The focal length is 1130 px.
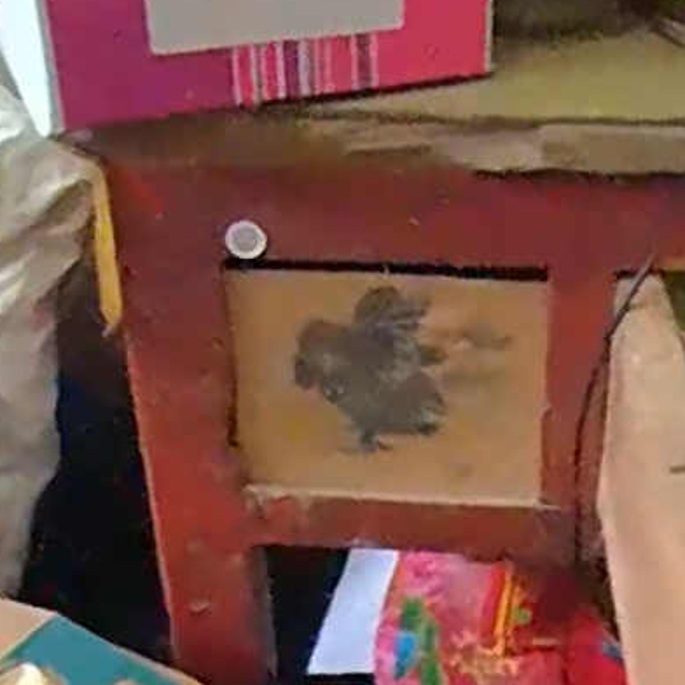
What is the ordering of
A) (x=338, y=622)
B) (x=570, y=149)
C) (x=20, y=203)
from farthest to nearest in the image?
(x=338, y=622)
(x=20, y=203)
(x=570, y=149)

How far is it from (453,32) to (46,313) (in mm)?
379

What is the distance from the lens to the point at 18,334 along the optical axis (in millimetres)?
688

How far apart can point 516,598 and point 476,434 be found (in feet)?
0.779

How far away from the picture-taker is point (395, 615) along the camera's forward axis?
705 millimetres

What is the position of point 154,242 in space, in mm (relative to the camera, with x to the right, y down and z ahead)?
(-73, -39, 443)

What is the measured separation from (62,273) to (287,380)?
0.266m

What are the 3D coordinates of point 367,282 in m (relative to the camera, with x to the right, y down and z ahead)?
(0.010, -0.024, 0.456)

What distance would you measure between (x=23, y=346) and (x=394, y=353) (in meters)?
0.307

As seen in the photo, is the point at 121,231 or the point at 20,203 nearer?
the point at 121,231

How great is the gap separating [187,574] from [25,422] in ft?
0.716

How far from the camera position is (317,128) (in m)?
0.407

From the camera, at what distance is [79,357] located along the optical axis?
71.4 centimetres

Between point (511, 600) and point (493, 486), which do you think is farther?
point (511, 600)

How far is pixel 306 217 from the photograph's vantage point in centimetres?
43.7

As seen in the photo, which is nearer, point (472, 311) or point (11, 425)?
point (472, 311)

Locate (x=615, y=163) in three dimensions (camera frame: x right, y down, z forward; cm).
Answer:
(9.8, -6.4, 39.9)

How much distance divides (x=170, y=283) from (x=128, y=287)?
0.016m

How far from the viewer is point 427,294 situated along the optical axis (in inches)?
17.95

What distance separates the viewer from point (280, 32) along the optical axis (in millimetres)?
386

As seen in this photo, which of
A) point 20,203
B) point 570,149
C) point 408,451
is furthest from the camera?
point 20,203

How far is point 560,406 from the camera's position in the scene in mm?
471

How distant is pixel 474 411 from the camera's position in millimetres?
477
